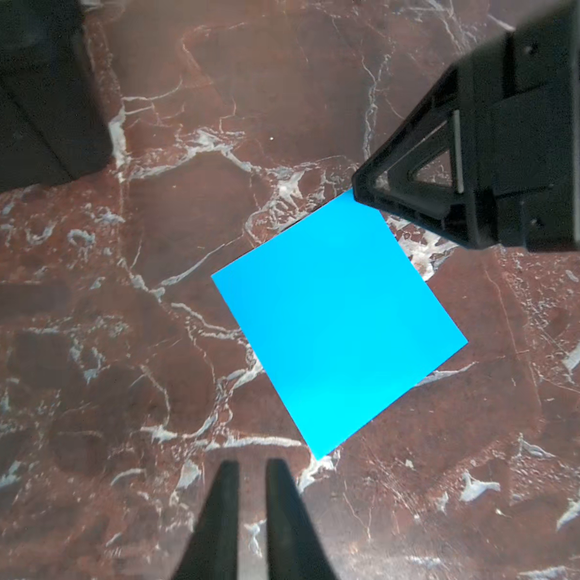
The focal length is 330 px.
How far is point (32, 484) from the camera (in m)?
0.170
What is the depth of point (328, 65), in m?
0.253
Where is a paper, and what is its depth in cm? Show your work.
Position in the image: (346, 325)
Edge pixels: (264, 368), (417, 273)
Span in pixels = sqrt((417 - 264)^2 + (368 - 273)^2) = 180 px
True span ≈ 11.9 cm
Distance = focal length * true span / span in pixels = 330 * 11.9 / 180 = 21.8 cm
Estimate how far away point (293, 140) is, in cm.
23.4
